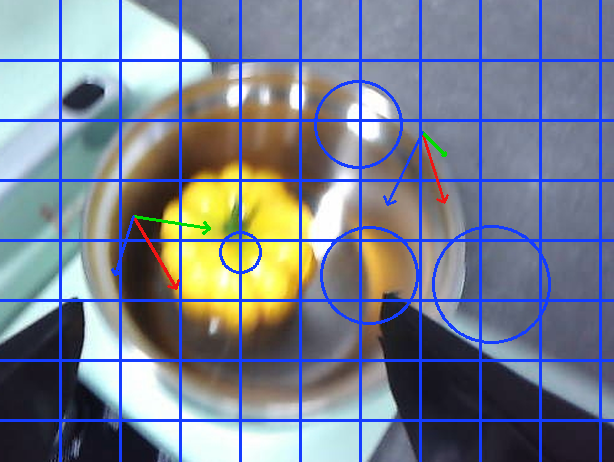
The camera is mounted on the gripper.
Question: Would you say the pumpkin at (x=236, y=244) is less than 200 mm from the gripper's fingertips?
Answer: Yes.

